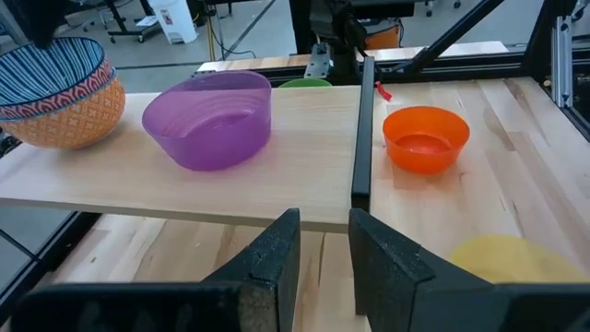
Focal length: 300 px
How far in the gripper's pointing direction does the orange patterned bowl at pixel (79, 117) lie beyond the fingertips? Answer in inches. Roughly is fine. 7in.
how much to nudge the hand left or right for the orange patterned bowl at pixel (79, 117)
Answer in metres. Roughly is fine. 0.22m left.
